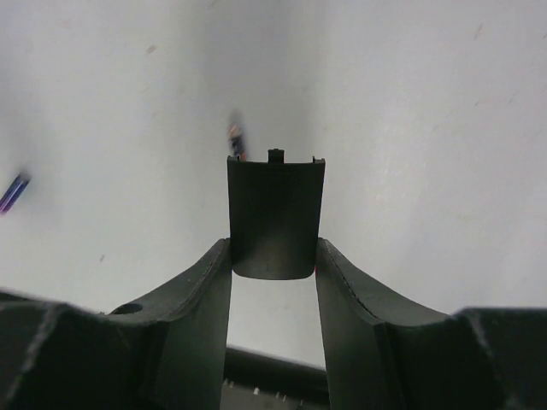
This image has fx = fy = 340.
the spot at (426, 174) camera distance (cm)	24.4
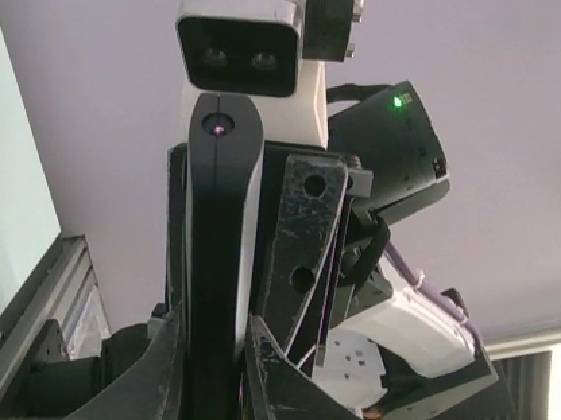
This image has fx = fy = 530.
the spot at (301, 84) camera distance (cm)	19.9
